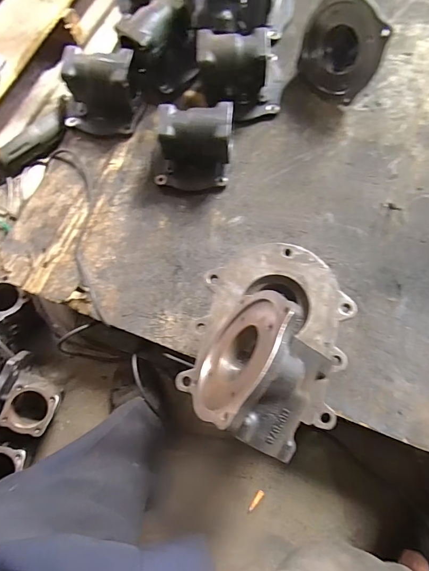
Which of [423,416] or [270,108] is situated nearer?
[423,416]

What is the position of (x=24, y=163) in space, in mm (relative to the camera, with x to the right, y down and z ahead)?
(-468, -301, 928)

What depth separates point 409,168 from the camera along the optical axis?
0.691m

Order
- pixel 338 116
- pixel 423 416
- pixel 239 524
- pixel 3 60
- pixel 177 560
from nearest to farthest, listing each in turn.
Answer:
1. pixel 177 560
2. pixel 423 416
3. pixel 239 524
4. pixel 338 116
5. pixel 3 60

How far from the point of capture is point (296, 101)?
0.759m

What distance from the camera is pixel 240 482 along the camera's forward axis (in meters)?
0.684

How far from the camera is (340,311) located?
1.568 feet

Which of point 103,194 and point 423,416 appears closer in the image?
point 423,416

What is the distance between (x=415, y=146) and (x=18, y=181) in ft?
2.944

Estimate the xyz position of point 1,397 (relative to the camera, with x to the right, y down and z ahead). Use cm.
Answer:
(-37.8, 20.0, 65.2)

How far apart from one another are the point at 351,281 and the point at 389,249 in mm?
93

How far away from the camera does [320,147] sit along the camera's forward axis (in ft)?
2.373

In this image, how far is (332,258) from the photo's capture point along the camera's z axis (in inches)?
25.86

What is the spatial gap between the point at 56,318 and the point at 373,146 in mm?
750

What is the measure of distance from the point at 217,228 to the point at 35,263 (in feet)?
1.140

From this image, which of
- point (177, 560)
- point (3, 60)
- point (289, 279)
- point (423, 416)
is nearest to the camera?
point (177, 560)

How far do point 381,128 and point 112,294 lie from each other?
0.609 metres

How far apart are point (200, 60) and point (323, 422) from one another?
63.3cm

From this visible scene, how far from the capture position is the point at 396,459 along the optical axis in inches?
26.04

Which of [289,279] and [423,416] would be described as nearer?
[289,279]

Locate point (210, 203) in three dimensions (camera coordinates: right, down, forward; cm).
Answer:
(-0.7, -15.6, 70.8)

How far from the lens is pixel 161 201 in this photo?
720 millimetres

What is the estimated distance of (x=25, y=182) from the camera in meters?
0.930
